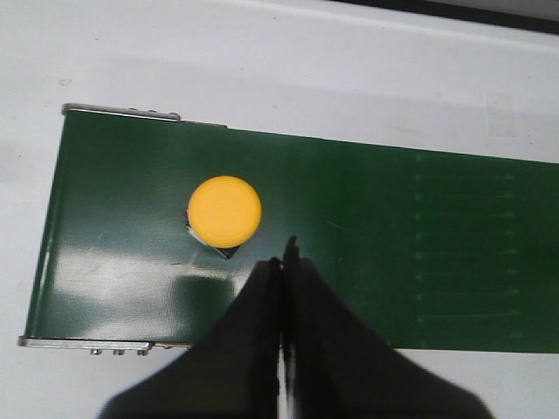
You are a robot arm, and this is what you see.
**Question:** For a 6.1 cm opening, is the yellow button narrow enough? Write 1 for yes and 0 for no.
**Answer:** 1

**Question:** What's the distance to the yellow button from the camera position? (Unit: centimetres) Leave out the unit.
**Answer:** 20.2

